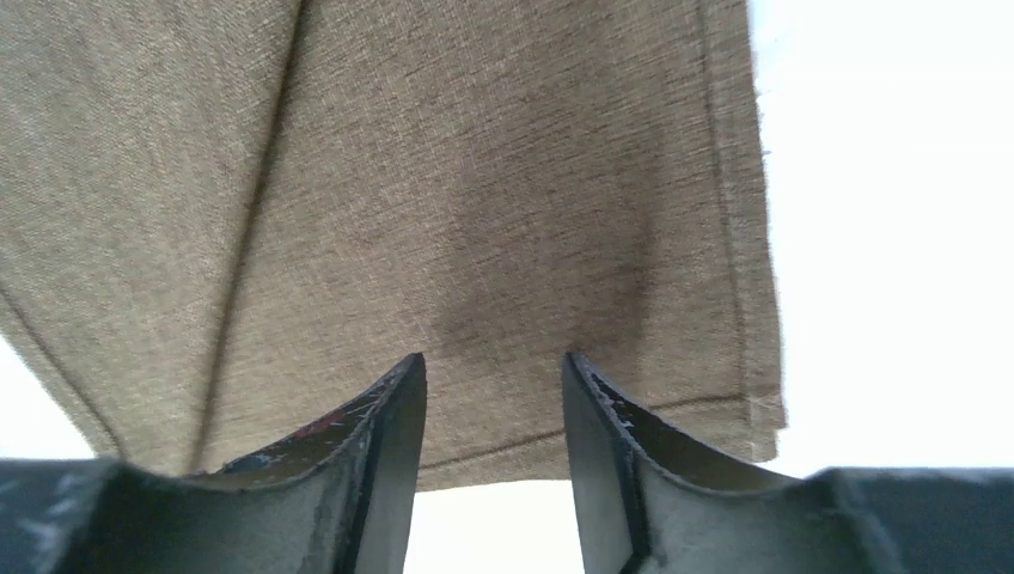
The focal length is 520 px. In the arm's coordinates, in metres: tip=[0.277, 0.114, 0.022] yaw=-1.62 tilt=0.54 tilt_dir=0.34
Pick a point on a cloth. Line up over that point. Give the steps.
Cloth: at (329, 185)
Spot straight below the gripper: (501, 345)
Offset right in the picture ≈ -0.049 m
Offset up in the picture ≈ 0.048 m
Picture right, in the arm's axes = (cos(yaw), sin(yaw)) = (cos(-1.62), sin(-1.62)) = (-0.049, -0.999)
Picture up, in the arm's axes = (-sin(yaw), cos(yaw)) = (0.999, -0.049)
Move = offset right · picture right + offset up · picture up = -0.049 · (-0.049, -0.999) + 0.048 · (0.999, -0.049) = (0.050, 0.047) m
New position = tip + move = (0.277, 0.114) + (0.050, 0.047) = (0.327, 0.161) m
Length of the move = √(0.050² + 0.047²) = 0.069 m
Lined up before moving (within 0.02 m)? 0.069 ≥ 0.02, so no
